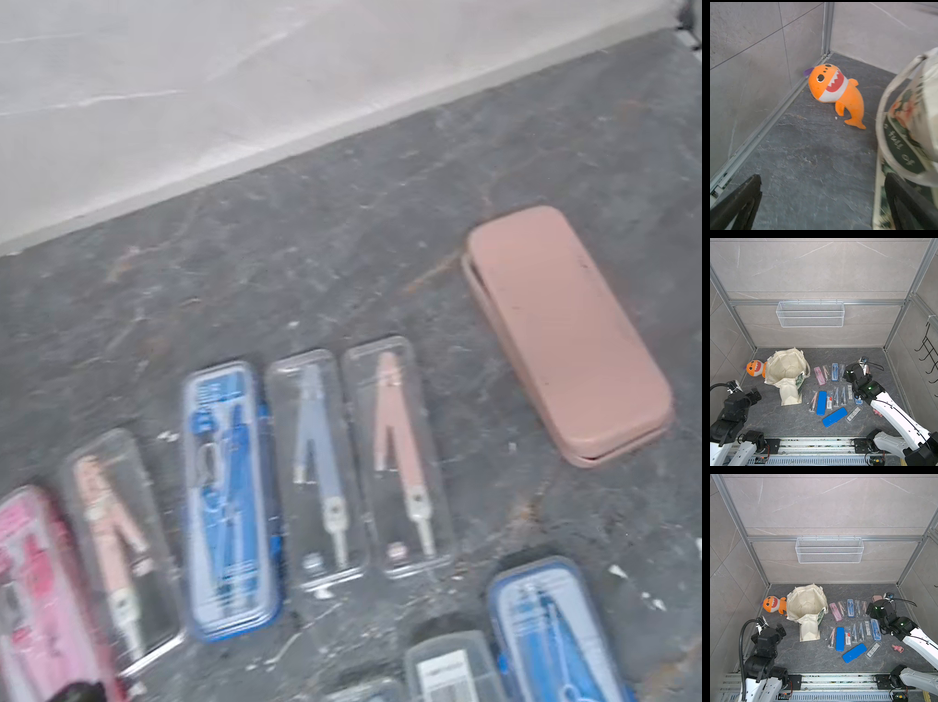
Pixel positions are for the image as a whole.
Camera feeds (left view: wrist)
- Find the distance between the tan closed case @ (571, 333) and the camera. Use m.
= 0.382
- Width of the tan closed case @ (571, 333) please. Use m.
= 0.076
- The tan closed case @ (571, 333), length end to end, in m?
= 0.174
